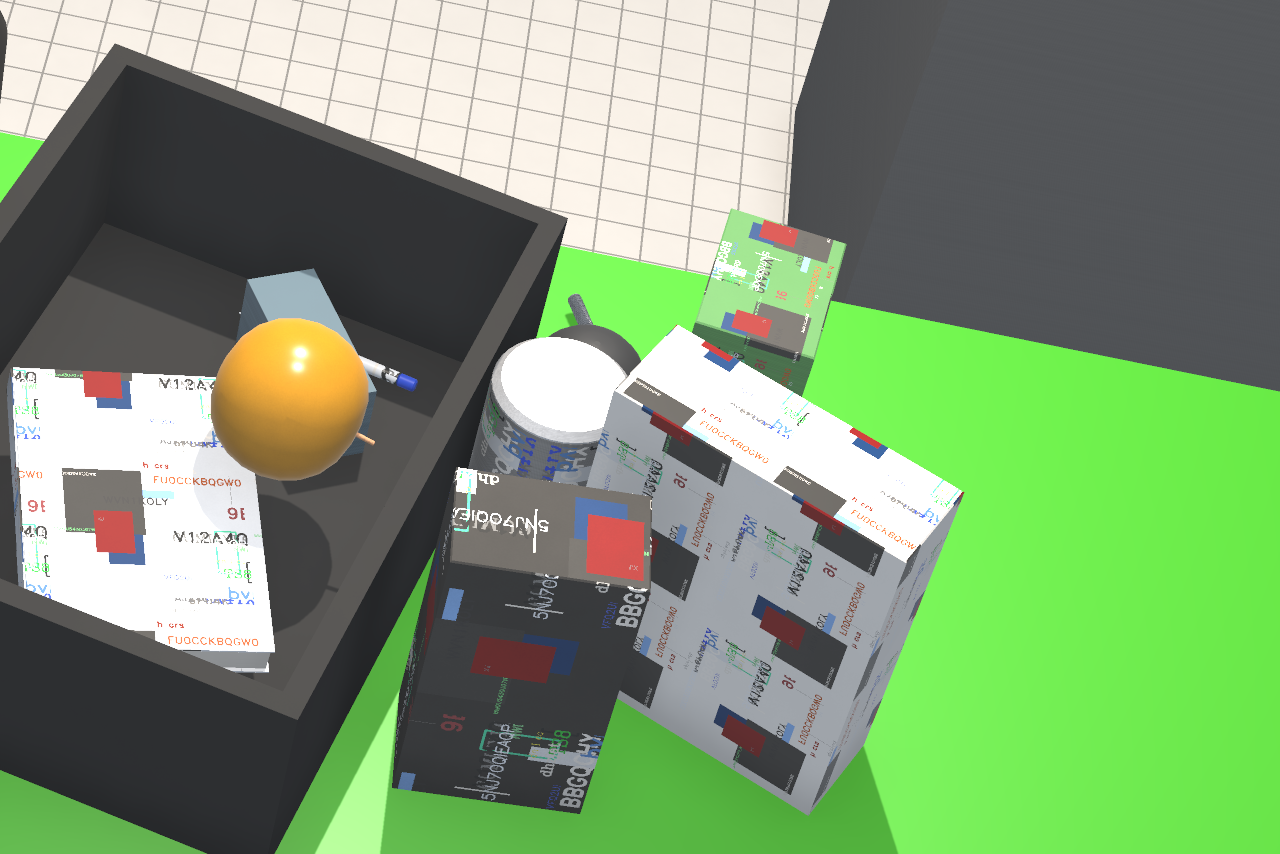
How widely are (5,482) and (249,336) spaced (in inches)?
6.20

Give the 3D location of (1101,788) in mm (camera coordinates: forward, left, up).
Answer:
(1937, -239, -187)

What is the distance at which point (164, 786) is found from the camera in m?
1.769

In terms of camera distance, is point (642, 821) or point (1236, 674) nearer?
point (642, 821)

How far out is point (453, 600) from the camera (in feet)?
5.708

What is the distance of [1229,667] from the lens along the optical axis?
201.5 centimetres

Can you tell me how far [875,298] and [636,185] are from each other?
1.648 feet

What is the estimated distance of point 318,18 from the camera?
3433 mm

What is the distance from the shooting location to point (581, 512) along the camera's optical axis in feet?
5.768

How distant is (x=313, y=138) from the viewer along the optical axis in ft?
6.481

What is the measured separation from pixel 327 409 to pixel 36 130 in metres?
1.468

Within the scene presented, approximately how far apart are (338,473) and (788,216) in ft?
4.733

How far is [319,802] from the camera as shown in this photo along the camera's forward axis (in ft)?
5.994

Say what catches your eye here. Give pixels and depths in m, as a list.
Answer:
- box (522, 640): 1.760 m

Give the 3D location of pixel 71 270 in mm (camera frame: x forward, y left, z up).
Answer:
(2035, 309, 85)

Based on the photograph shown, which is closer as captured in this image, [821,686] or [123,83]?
[821,686]

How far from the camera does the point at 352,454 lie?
1.985 m
